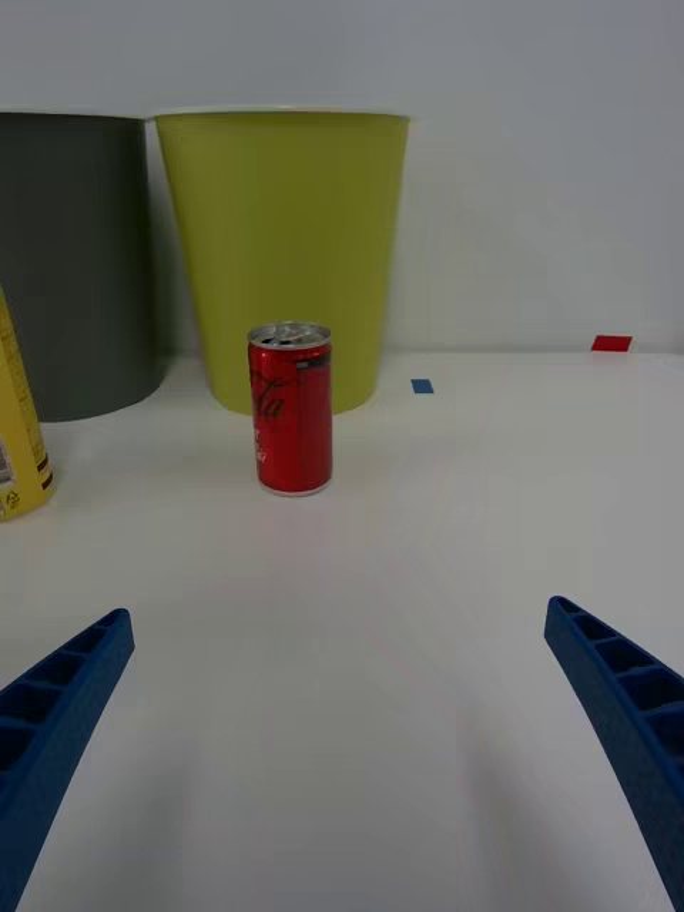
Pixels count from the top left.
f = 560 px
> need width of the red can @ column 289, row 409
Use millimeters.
49 millimeters
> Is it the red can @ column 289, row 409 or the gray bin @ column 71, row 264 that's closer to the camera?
The red can
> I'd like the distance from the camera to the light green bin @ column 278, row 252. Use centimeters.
40.3 centimeters
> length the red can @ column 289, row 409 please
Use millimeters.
111 millimeters
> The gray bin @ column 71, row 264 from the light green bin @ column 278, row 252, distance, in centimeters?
15.8 centimeters
